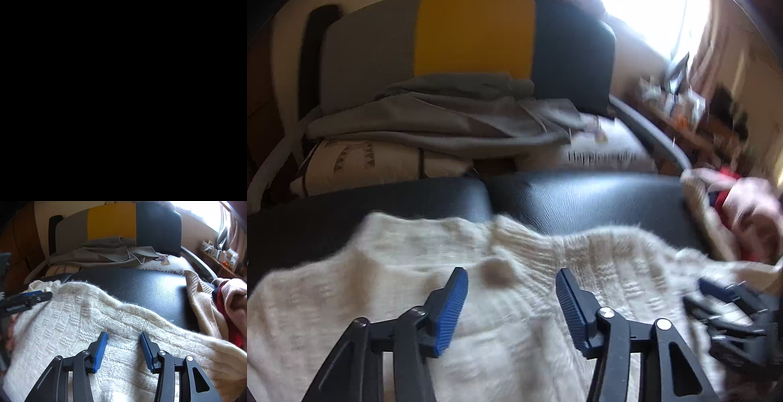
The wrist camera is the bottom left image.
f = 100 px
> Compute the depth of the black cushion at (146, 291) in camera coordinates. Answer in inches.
7.2 inches
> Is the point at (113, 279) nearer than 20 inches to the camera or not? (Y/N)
Y
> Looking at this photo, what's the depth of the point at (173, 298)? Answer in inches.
6.6 inches
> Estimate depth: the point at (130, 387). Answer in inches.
3.1 inches
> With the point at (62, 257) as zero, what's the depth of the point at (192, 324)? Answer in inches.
-15.0 inches
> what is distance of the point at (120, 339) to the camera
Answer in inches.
4.6 inches
